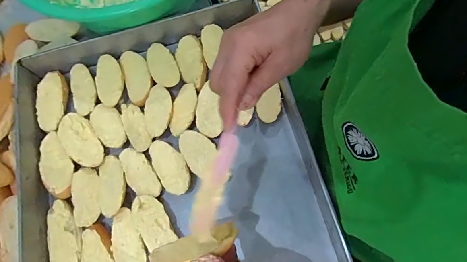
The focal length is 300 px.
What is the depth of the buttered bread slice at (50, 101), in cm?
44.2
